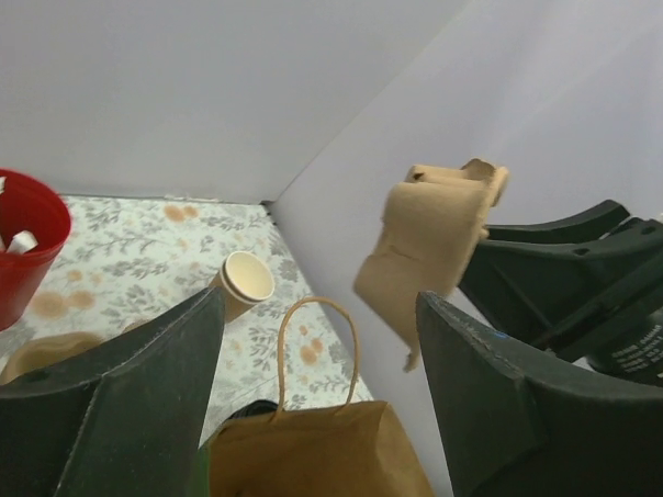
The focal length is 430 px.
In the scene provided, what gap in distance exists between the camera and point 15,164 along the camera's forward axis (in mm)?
571

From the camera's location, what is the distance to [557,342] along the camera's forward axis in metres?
0.241

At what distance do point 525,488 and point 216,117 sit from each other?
0.719 m

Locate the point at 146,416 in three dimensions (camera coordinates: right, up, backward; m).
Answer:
(-0.038, -0.034, -0.086)

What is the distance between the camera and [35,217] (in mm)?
450

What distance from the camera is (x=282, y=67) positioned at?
690 millimetres

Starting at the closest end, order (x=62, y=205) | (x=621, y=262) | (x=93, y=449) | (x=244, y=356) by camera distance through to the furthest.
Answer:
(x=93, y=449), (x=621, y=262), (x=62, y=205), (x=244, y=356)

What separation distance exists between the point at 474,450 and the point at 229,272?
22.15 inches

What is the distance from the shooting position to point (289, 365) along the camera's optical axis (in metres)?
0.744

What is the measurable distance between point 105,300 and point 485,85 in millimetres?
703

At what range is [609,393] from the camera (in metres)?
0.063

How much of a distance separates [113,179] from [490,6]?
2.325 ft

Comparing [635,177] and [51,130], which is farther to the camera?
[635,177]

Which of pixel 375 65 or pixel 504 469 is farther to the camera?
pixel 375 65

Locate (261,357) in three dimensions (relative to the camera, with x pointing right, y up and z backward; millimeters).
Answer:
(-116, -180, -711)

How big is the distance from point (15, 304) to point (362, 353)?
0.619 metres

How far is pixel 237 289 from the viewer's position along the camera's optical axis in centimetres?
61.9

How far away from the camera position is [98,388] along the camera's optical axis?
2.66 inches

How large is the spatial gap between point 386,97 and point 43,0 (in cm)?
59.6

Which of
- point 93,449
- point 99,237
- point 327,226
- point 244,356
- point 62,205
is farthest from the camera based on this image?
point 327,226

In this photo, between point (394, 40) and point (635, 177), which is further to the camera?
point (394, 40)

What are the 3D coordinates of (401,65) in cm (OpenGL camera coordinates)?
(13.7, 36.1, -84.7)

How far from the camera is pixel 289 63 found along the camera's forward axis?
688mm
